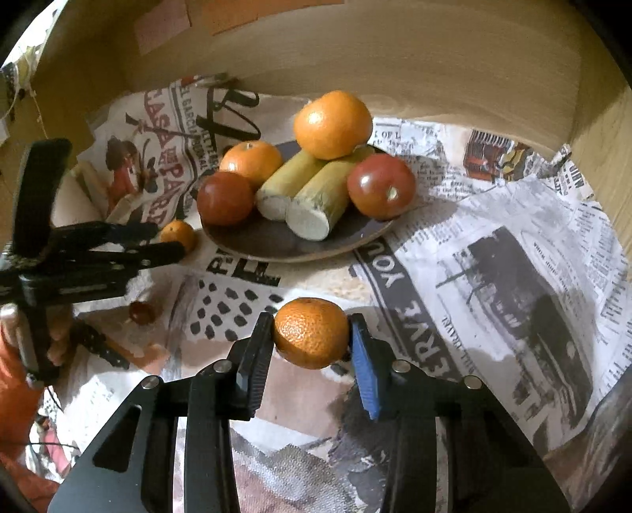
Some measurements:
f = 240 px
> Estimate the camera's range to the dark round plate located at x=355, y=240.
Measured from the camera, the dark round plate located at x=355, y=240 is 6.4 inches away.
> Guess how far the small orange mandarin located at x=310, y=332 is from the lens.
From the lens, the small orange mandarin located at x=310, y=332 is about 3.9 inches away.
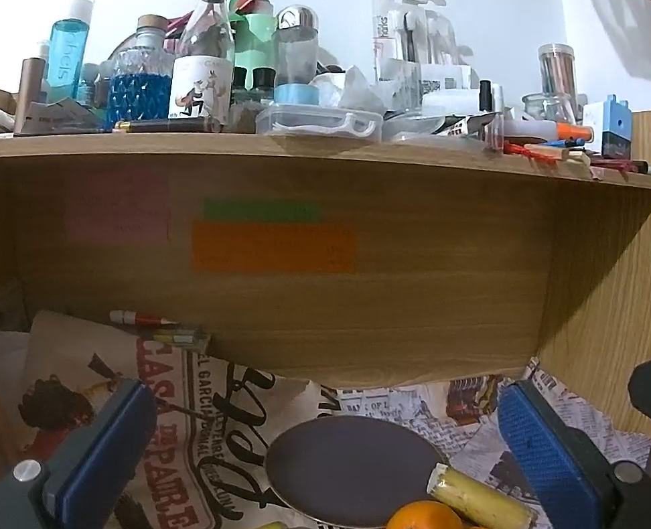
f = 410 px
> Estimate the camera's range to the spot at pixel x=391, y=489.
Measured from the camera, the spot at pixel x=391, y=489 is 14.9 inches away.
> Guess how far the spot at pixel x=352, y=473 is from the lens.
From the lens, the spot at pixel x=352, y=473 is about 16.0 inches away.
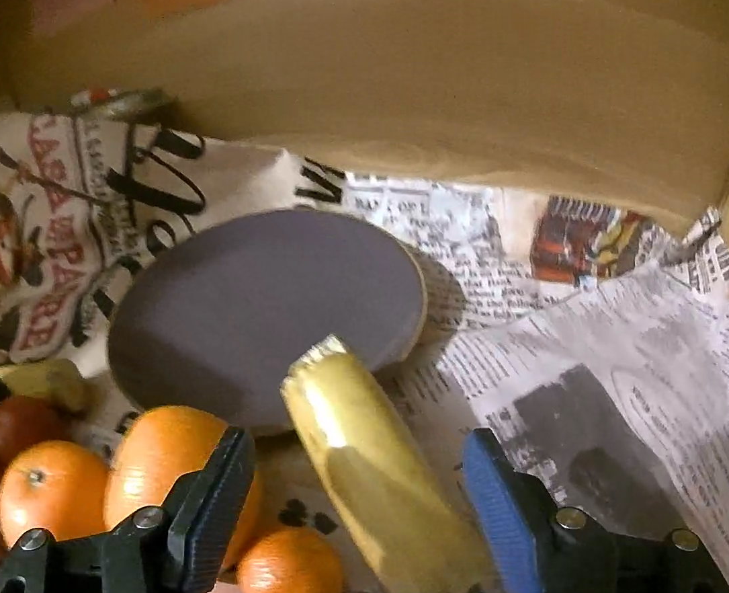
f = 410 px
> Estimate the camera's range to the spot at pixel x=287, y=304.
Measured from the camera, the spot at pixel x=287, y=304 is 10.0 inches away.
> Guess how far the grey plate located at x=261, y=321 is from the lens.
From the lens, the grey plate located at x=261, y=321 is about 9.6 inches away.
